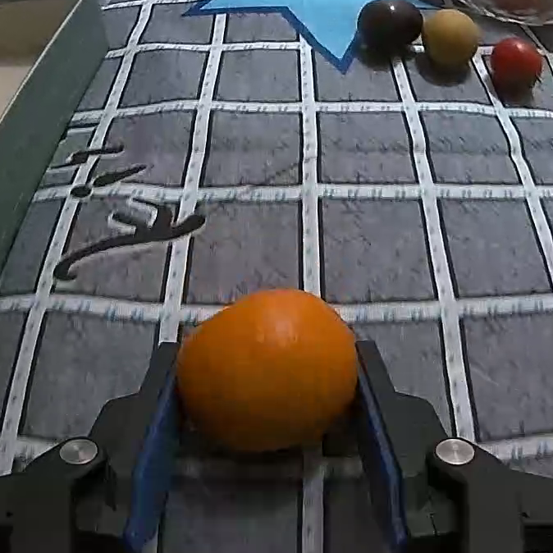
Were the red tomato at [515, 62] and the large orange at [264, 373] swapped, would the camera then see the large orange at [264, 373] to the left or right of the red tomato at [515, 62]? Right
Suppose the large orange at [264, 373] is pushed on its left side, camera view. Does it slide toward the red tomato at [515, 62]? Yes
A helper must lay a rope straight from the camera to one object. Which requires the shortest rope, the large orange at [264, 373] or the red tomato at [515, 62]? The large orange
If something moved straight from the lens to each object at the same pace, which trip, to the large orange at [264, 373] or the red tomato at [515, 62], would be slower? The red tomato
